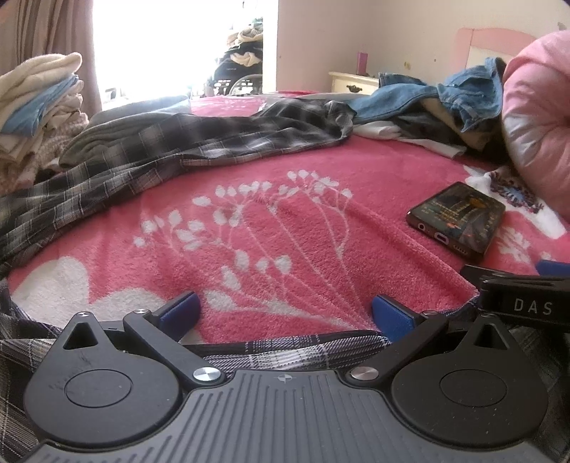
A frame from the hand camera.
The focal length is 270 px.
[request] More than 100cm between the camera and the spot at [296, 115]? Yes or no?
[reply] no
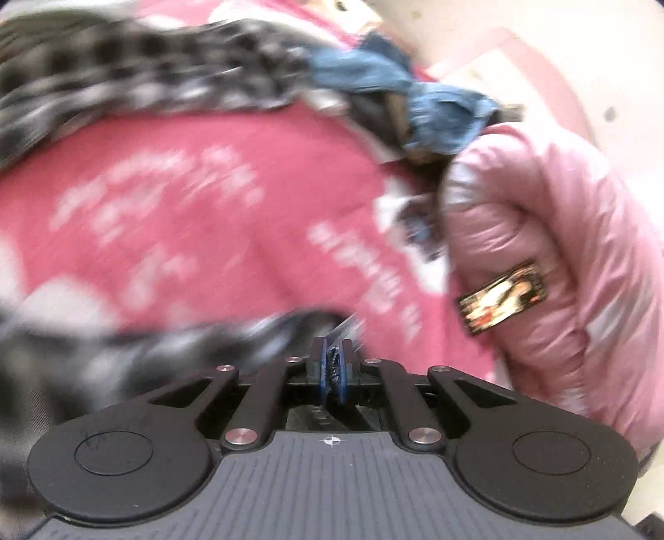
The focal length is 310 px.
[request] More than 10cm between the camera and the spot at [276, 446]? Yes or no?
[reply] no
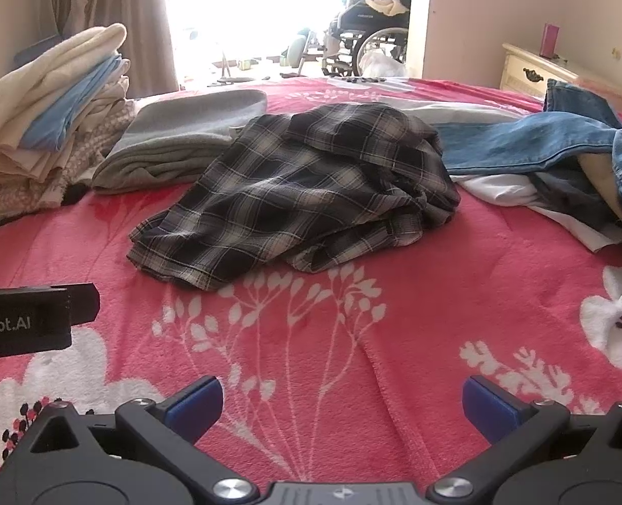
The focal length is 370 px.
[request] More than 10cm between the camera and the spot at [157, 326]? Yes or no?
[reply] yes
